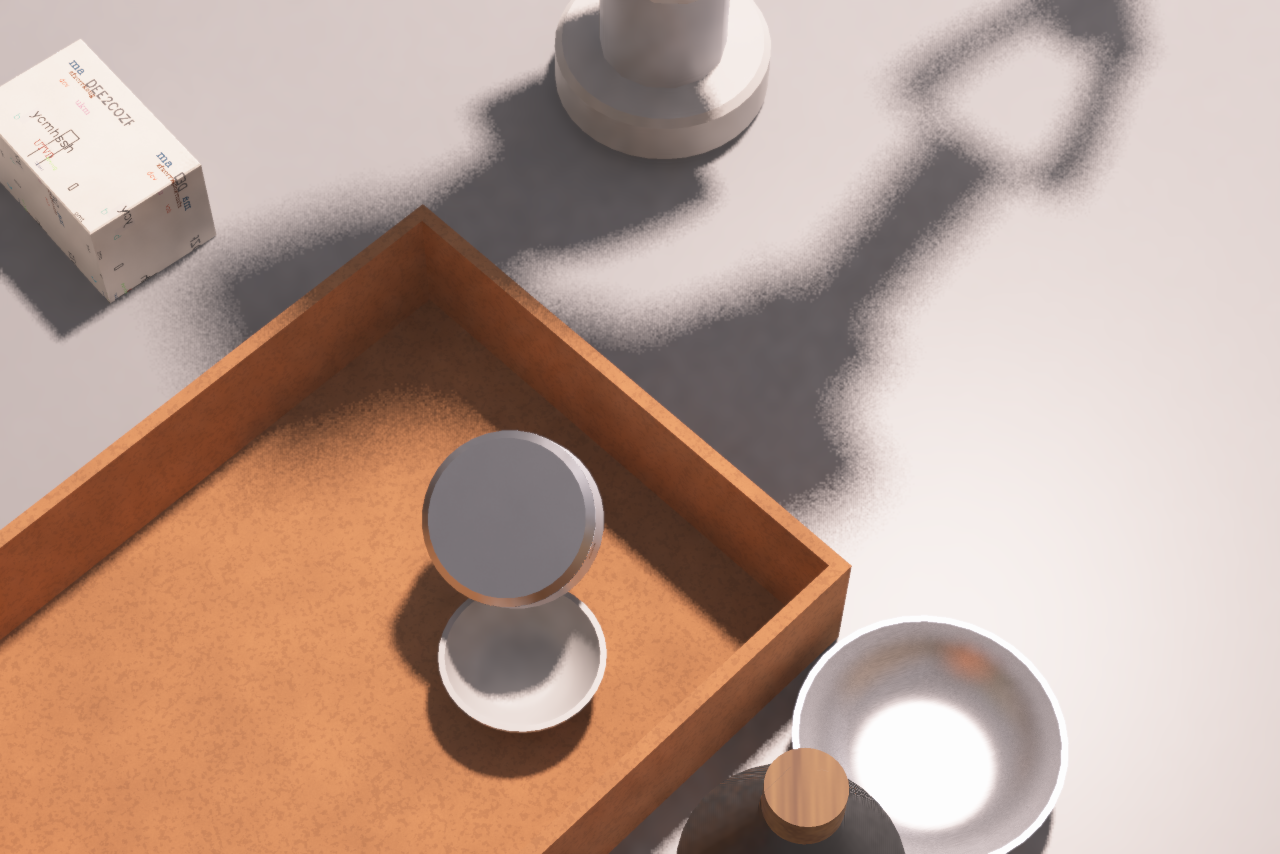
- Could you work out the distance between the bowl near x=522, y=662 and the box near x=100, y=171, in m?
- distance from the bowl near x=522, y=662 to the box near x=100, y=171 is roughly 0.35 m
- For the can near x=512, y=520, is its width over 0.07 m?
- Yep.
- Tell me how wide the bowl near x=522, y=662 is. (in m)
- The bowl near x=522, y=662 measures 0.08 m across.
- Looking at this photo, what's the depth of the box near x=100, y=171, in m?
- The camera sees the box near x=100, y=171 at a depth of 1.33 m.
